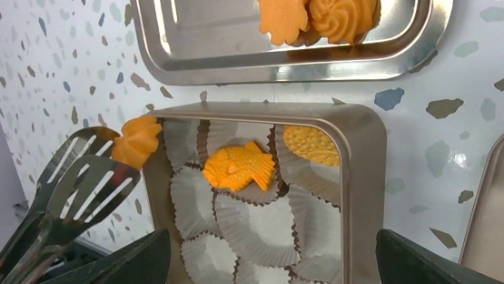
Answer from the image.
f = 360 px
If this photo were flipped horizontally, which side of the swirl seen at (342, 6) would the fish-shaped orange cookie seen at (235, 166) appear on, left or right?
right
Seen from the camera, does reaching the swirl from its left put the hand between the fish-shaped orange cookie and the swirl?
yes
